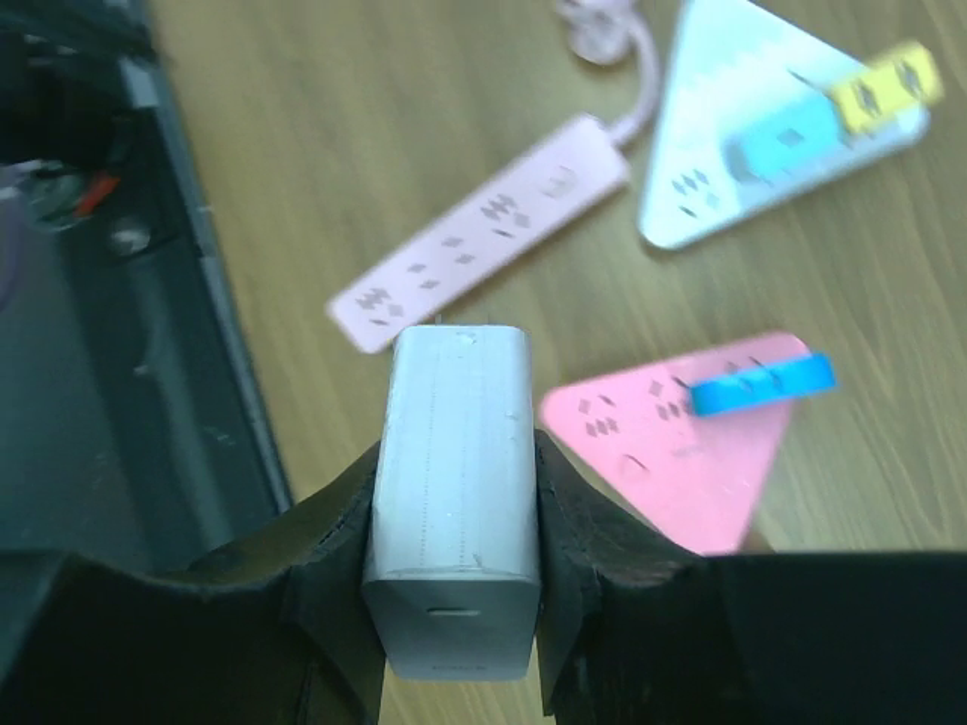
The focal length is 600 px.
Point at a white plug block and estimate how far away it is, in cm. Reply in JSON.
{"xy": [452, 499], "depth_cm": 10.3}
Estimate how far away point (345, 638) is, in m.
0.090
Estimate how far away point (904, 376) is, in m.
0.329
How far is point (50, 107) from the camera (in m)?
0.388
